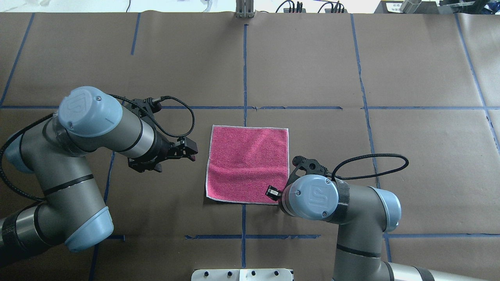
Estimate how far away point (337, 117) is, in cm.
89.1
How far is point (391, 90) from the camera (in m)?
0.927
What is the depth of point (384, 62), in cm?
96.8
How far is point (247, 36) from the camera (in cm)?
99.3
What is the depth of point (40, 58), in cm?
95.4
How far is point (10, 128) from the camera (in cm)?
85.8
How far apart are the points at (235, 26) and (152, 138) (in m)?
0.664
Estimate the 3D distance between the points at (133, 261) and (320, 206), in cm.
55.7
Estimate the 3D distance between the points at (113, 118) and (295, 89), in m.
0.638
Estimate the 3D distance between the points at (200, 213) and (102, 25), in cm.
79.8
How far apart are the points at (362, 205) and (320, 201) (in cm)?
8.1
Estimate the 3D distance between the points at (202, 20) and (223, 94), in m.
0.330
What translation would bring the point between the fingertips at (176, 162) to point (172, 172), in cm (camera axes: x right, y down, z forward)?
-4.8, 3.9, 12.6
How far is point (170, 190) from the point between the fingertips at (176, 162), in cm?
14.3
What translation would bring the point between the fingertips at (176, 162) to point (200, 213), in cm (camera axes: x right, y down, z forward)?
4.5, 15.1, 8.2
